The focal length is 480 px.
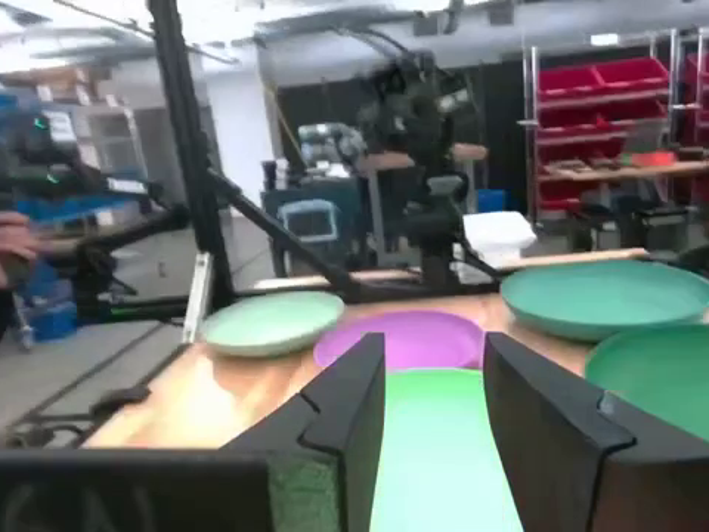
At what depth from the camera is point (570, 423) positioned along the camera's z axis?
0.063 meters

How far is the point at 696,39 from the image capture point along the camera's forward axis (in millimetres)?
4012

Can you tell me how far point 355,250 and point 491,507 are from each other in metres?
2.682

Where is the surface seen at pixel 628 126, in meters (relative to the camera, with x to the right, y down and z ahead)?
(2.452, -1.248, 4.089)

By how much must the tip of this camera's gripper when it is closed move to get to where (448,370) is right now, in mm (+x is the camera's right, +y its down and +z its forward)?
(70, 78, 332)

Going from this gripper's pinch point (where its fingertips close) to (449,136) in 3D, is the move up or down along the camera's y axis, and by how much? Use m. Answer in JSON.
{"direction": "up", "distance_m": 0.183}

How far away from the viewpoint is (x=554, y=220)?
3.860 meters

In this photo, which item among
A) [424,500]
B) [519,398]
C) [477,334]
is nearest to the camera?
[519,398]

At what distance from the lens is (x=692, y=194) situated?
307.5cm

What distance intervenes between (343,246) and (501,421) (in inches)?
114.66

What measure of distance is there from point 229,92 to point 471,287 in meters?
4.937

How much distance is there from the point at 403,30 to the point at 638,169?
2.810 meters

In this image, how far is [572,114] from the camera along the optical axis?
13.836 feet

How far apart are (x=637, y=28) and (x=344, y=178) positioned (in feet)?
11.216

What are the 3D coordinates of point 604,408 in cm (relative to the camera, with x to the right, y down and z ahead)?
(3.6, 2.1, 6.6)

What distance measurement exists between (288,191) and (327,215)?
0.285m

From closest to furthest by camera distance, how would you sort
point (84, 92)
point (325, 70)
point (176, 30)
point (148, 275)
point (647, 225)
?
1. point (176, 30)
2. point (148, 275)
3. point (647, 225)
4. point (84, 92)
5. point (325, 70)

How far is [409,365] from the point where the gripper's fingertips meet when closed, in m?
0.440

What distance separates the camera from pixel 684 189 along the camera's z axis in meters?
3.139

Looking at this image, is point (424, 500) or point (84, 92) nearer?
point (424, 500)

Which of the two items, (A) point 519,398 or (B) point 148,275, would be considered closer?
(A) point 519,398

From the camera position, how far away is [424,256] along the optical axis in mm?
749

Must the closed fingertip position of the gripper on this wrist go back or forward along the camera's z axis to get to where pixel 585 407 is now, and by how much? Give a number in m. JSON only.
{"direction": "back", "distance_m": 0.041}

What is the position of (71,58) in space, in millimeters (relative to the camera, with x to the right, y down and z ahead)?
(-2256, -1662, 3956)

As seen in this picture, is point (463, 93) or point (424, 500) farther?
point (463, 93)

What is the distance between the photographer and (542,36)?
435.7 cm

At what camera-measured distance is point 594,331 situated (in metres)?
0.498
